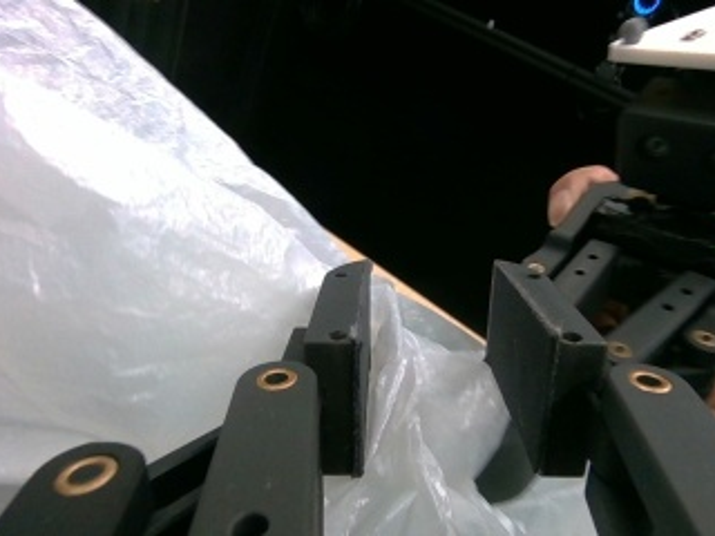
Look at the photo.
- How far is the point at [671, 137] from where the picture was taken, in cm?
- Around 12.2 centimeters.
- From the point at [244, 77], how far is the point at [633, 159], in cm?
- Just about 167.6 centimeters.
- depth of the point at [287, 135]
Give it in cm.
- Depth: 163.4 centimeters.
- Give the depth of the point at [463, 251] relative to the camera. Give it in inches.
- I'd estimate 54.4 inches.
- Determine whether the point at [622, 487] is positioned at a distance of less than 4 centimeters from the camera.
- no
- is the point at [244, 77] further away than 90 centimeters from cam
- yes
